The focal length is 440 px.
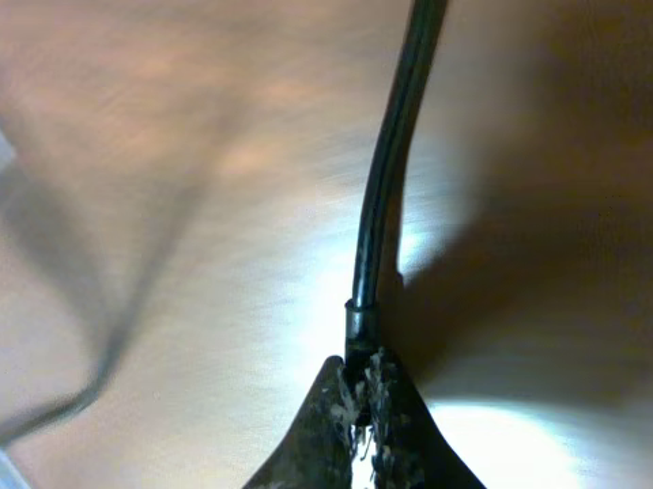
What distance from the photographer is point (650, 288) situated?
0.216 ft

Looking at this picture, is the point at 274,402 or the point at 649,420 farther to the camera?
the point at 274,402

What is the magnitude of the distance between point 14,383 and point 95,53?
0.143 metres

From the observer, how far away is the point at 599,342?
72 millimetres

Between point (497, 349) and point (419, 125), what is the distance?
0.044 metres

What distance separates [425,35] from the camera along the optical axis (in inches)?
2.74

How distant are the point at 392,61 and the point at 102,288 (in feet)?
0.346

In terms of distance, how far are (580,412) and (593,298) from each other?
23 millimetres

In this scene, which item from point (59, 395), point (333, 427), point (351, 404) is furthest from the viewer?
point (59, 395)

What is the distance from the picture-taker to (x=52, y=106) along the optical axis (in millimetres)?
116

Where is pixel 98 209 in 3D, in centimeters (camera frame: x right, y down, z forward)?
(-6.0, -0.9, 12.1)

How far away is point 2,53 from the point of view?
118mm

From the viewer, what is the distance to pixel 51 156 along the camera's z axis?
12.3 cm

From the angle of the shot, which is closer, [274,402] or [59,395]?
[274,402]

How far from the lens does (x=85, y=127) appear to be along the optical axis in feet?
0.371

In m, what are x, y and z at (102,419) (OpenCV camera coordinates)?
(-0.077, 0.061, 0.158)

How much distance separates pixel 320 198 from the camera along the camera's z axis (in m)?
0.088

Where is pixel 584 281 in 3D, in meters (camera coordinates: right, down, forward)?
(0.043, 0.006, 0.070)

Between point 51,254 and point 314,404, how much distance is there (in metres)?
0.106

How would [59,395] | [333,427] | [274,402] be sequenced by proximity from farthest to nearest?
1. [59,395]
2. [274,402]
3. [333,427]

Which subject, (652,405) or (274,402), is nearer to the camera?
(652,405)

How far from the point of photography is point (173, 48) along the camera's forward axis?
93 mm
